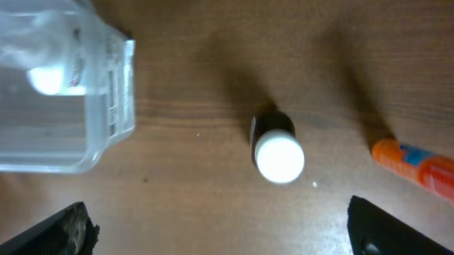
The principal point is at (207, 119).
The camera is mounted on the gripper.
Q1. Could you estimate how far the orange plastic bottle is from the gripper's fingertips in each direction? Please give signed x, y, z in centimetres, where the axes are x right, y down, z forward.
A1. (15.3, 0.1, 7.5)

